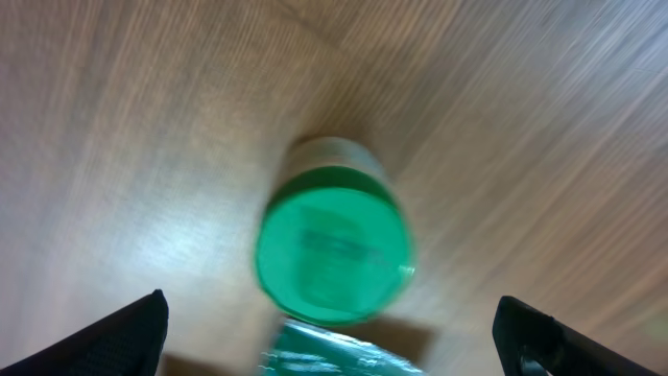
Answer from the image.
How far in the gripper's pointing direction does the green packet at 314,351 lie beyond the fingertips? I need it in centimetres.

Around 11.2 cm forward.

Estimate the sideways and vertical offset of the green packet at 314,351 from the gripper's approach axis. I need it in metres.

It's 0.013 m left and 0.153 m down.

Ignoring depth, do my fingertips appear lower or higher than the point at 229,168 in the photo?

In the photo, the fingertips appear lower than the point at 229,168.

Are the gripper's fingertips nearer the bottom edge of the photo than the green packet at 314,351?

No.

